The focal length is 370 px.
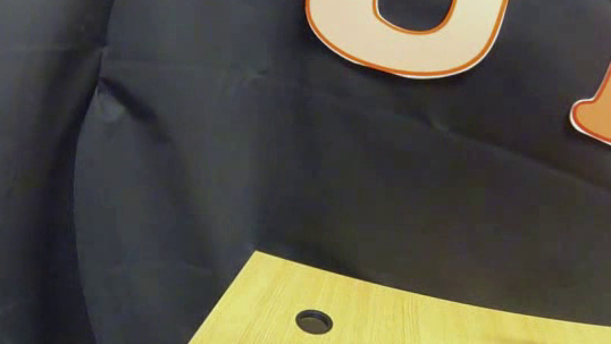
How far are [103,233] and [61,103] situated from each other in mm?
251

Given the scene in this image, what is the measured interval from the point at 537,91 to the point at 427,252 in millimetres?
344

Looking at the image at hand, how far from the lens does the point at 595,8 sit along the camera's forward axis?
33.5 cm

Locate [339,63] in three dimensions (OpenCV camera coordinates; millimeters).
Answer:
(46, -182, 509)

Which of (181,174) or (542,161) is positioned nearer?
(542,161)

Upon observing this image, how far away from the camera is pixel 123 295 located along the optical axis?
1.893ft

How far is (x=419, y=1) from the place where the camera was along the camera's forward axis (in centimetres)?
43.6

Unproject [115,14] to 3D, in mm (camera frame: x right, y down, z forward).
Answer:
(-291, -277, 449)

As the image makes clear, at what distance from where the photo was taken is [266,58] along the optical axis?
52.8cm

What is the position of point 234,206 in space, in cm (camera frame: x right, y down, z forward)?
(-12.0, 6.3, 59.8)

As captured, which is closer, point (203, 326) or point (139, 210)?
point (203, 326)

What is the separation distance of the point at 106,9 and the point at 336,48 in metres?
0.359

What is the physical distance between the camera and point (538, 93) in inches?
16.54

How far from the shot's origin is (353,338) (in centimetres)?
46.0

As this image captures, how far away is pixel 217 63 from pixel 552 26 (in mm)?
485

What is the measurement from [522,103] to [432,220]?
25.2cm

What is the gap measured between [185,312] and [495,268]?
588 millimetres

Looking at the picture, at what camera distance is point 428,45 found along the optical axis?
454 millimetres

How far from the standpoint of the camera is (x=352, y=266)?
0.607 meters

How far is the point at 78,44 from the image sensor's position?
16.69 inches
